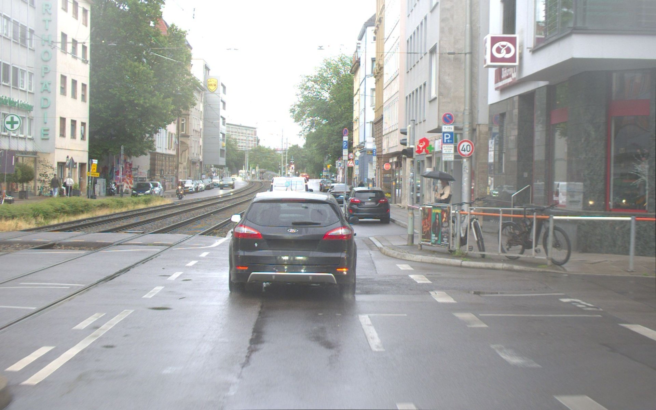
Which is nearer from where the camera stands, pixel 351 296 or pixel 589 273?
pixel 351 296

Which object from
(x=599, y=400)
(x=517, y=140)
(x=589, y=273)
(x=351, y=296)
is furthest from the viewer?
(x=517, y=140)

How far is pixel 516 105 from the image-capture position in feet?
111

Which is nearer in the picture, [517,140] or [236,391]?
[236,391]

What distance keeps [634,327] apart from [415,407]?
5.90 metres

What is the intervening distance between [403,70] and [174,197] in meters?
17.0

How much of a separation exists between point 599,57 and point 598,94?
90.6 inches

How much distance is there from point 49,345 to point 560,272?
12.4 meters

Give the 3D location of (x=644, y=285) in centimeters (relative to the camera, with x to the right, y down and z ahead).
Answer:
(522, 138, 1916)

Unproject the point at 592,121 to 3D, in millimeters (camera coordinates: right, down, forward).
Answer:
(5598, -1649, 24588)

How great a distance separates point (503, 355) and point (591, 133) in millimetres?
14534

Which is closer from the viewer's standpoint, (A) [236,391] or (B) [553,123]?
(A) [236,391]

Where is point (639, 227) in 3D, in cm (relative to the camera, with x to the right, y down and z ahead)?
(632, 54, 2360)

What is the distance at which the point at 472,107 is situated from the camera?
1579 inches

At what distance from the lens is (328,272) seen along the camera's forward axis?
15.5m

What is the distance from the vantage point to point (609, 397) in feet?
29.1

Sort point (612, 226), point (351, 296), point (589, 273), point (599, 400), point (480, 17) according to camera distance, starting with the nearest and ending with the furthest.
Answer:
point (599, 400), point (351, 296), point (589, 273), point (612, 226), point (480, 17)

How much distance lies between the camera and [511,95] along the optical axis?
114 feet

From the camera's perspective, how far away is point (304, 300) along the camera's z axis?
15.4 metres

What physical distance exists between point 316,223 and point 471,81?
25.7 meters

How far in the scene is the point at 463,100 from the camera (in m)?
40.2

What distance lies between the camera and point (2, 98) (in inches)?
2937

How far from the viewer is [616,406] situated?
8429mm
